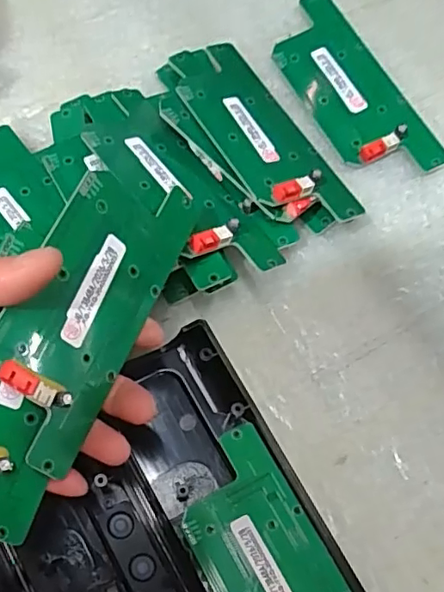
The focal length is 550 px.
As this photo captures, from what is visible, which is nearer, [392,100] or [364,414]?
[364,414]

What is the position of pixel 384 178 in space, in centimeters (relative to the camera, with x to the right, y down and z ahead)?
(9.2, -6.3, 34.5)

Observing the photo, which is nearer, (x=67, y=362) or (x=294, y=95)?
(x=67, y=362)

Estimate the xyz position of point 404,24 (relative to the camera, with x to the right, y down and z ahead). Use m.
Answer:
(0.112, -0.162, 0.395)

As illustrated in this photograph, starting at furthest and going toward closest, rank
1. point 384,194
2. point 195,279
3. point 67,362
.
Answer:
point 384,194 > point 195,279 > point 67,362

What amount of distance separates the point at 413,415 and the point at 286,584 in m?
0.109

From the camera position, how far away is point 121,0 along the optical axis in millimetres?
379

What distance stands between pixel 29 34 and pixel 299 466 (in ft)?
0.997

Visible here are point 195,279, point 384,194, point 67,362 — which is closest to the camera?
point 67,362

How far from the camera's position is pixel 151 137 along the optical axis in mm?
314

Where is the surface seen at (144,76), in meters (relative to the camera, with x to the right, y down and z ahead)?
(-0.048, -0.125, 0.358)

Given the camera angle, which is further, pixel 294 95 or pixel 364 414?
pixel 294 95

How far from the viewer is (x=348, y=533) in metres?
0.252

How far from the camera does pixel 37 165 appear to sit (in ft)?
1.027

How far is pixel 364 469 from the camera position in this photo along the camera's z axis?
10.56 inches

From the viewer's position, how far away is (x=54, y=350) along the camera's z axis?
20.9cm

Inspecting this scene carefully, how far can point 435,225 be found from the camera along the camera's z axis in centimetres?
33.4

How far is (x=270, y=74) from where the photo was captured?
0.369 m

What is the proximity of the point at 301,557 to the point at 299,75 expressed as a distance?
28.2 cm

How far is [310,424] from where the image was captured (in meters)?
0.275

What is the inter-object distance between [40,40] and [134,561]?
1.021ft

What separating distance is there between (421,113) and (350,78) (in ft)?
0.155

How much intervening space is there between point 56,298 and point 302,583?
0.165 m
